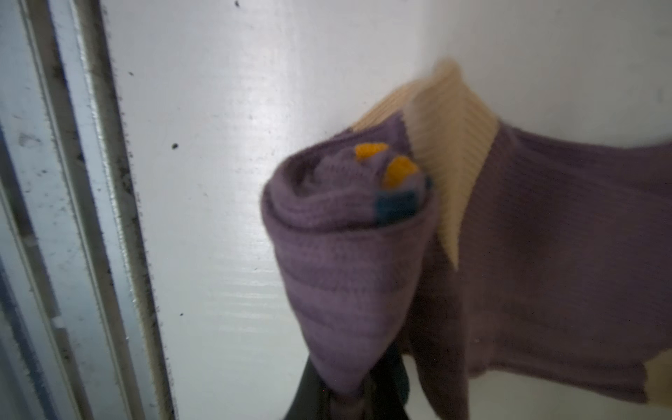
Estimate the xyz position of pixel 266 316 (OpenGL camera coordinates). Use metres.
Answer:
(-0.036, -0.049, -0.109)

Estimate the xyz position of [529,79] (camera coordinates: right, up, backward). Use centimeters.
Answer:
(6.2, 3.9, -7.9)

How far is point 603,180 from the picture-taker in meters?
0.085

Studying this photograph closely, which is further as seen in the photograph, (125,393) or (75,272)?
(125,393)

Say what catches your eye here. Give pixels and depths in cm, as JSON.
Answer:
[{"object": "purple sock", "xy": [545, 254], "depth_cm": 9.4}]

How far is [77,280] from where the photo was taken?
0.106m

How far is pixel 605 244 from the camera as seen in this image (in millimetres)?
91

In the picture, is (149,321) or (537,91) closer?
(537,91)

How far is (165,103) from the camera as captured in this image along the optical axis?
86 mm

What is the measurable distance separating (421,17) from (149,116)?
0.331 feet

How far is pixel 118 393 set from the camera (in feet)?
0.407

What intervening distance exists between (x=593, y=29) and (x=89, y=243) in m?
0.202

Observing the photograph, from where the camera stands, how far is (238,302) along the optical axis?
0.108 m

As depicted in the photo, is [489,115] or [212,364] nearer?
[489,115]

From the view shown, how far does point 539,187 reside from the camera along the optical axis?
0.087 metres

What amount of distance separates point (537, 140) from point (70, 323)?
8.44 inches

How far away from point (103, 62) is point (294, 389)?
153mm

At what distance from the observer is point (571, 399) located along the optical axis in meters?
0.117
